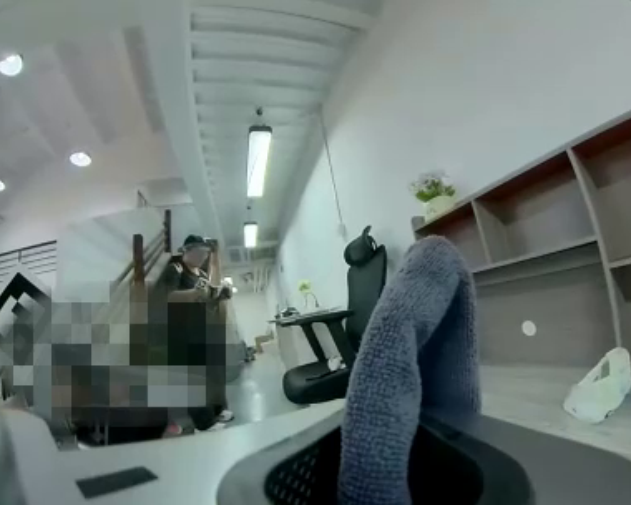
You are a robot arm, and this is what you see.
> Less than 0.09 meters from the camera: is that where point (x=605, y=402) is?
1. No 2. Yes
1
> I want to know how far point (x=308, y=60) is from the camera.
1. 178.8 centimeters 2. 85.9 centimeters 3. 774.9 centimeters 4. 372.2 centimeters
1
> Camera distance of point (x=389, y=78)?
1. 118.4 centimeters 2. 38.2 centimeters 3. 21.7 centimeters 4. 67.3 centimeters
1
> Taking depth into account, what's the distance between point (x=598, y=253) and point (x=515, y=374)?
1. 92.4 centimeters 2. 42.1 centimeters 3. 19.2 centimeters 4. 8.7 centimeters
2
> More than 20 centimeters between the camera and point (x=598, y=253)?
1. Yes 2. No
1
